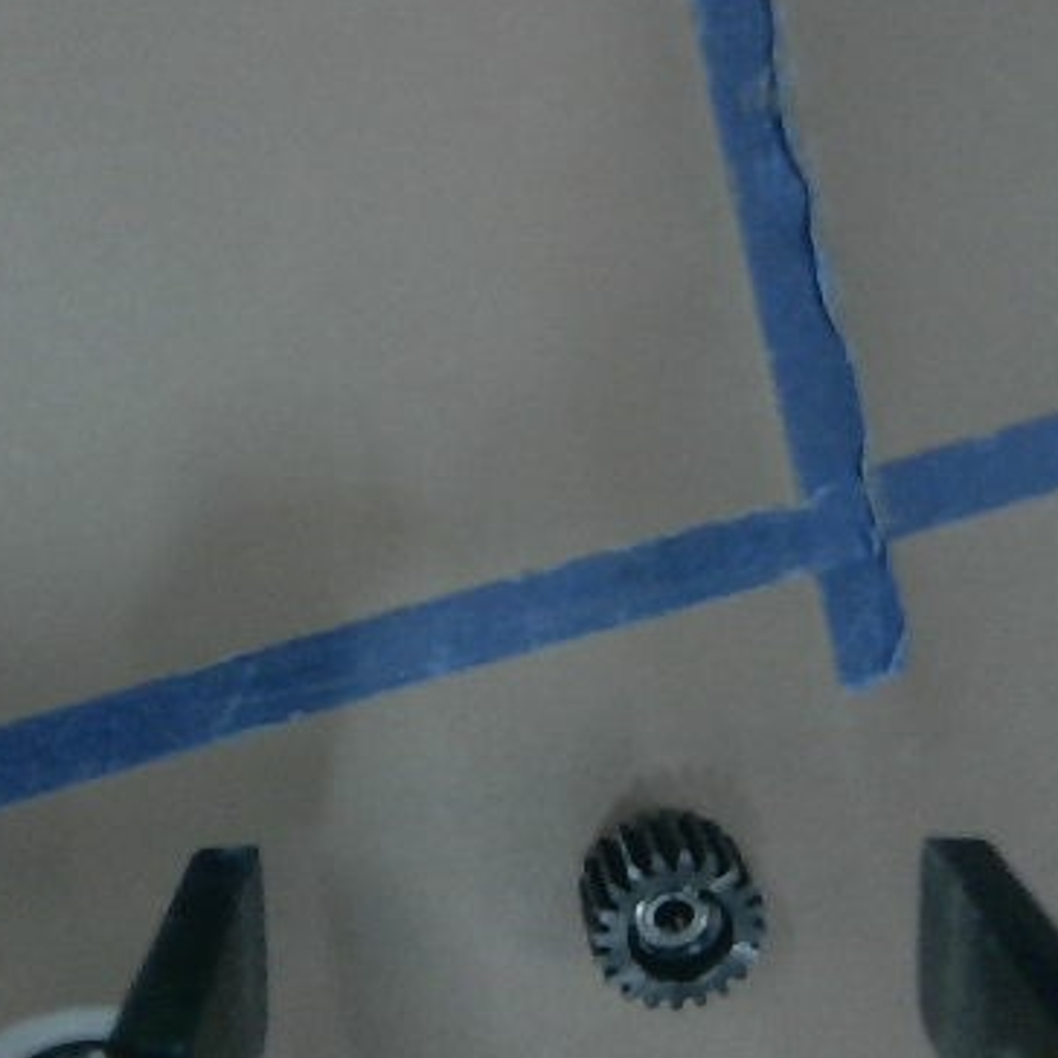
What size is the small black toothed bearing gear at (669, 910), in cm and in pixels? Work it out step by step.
Actual span: about 2.4 cm
Endpoints: (625, 822), (710, 991)
Span in the image = sqrt((710 - 625)^2 + (991 - 822)^2) = 189 px
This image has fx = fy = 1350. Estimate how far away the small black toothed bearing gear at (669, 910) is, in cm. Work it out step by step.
Depth = focal length * actual span / span in the image = 1350 * 2.4 / 189 = 17.1 cm
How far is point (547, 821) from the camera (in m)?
0.170
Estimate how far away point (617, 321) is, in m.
0.158
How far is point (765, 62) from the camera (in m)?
0.154
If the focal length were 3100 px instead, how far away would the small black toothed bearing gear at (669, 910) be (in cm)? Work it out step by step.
Depth = focal length * actual span / span in the image = 3100 * 2.4 / 189 = 39.4 cm
